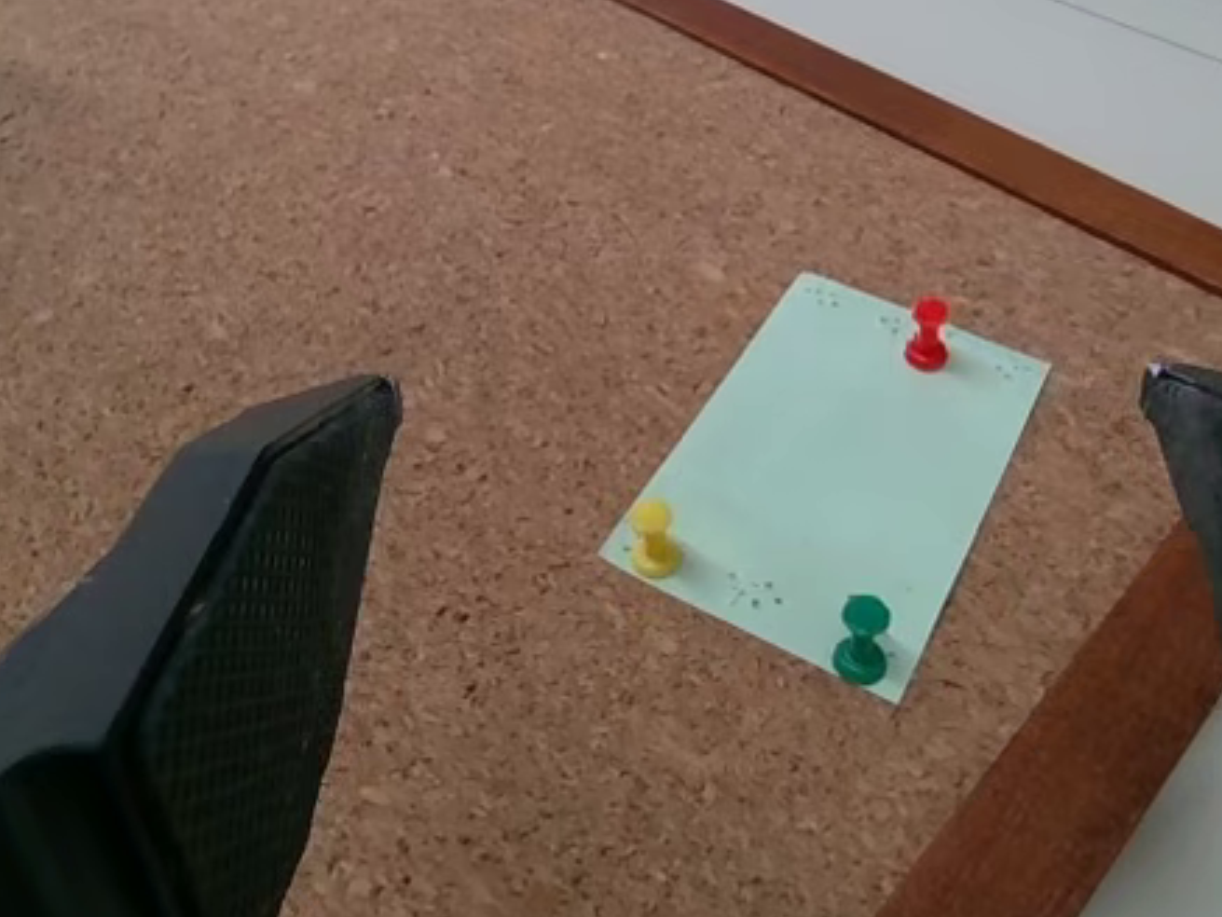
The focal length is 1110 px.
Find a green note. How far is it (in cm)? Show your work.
Pixel: (843, 479)
Edges: (706, 404), (975, 536)
Apparent size = sqrt((975 - 706)^2 + (536 - 404)^2) = 300 px
Physical size: about 5.0 cm
Distance = focal length * physical size / apparent size = 1110 * 5.0 / 300 = 18.5 cm
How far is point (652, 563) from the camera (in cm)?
17.1
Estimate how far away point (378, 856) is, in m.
0.140
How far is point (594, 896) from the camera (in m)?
0.136
